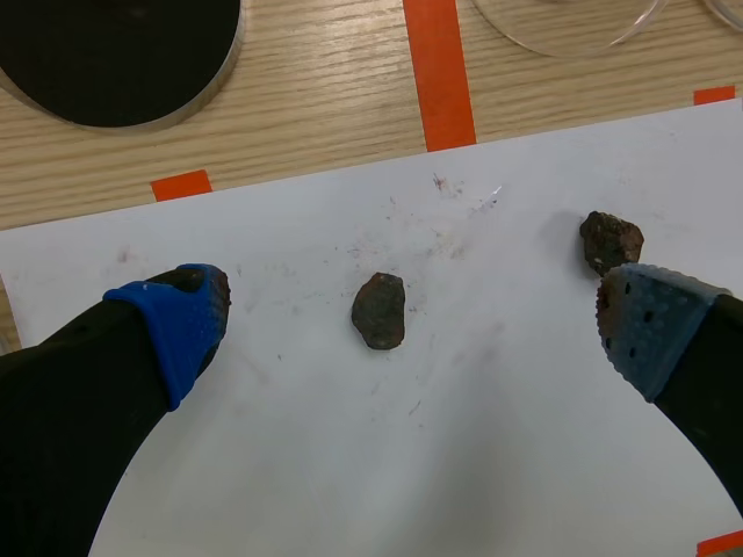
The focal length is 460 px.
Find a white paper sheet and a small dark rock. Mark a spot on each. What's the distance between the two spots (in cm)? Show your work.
White paper sheet: pixel (491, 438), depth ~ 19.5 cm
Small dark rock: pixel (377, 313), depth ~ 16.5 cm
Difference in the image plane ~ 7.4 cm
Depth difference = 19.5 - 16.5 = 3.0 cm
Distance = sqrt(difference in the image plane**2 + depth difference**2) = sqrt(7.4**2 + 3.0**2) = 8.0 cm
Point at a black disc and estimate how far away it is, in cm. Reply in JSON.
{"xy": [101, 63], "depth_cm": 15.5}
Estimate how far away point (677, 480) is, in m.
0.211
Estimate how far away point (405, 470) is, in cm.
19.2
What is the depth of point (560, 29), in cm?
17.8
